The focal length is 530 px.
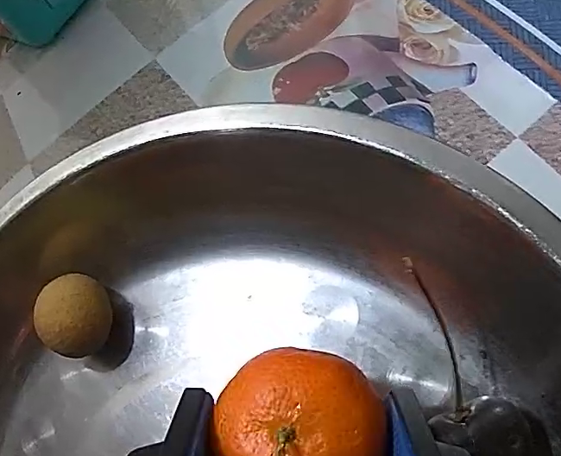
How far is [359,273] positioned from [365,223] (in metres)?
0.015

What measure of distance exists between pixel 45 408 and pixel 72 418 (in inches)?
0.47

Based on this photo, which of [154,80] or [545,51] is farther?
[154,80]

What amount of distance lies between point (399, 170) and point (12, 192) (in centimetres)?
15.5

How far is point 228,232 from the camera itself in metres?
0.151

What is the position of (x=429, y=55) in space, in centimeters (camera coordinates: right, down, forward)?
(4.8, -5.7, 16.3)

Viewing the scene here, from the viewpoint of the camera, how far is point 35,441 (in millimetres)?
152

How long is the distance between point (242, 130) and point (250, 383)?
0.205ft

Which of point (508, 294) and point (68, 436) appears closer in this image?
point (508, 294)

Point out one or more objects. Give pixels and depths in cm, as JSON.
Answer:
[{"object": "tangerine", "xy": [300, 434], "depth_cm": 9.5}, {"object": "cherries", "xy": [494, 437], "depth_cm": 10.0}]

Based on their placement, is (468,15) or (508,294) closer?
(508,294)

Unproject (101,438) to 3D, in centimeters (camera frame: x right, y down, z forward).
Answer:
(-5.6, 6.4, 14.7)

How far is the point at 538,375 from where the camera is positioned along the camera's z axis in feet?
0.363

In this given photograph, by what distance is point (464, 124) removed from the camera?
150 millimetres

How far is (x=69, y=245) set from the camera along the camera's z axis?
0.504ft

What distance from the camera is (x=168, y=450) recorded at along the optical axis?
90 mm

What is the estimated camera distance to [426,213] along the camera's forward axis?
0.120m

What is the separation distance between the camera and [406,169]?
0.118 meters
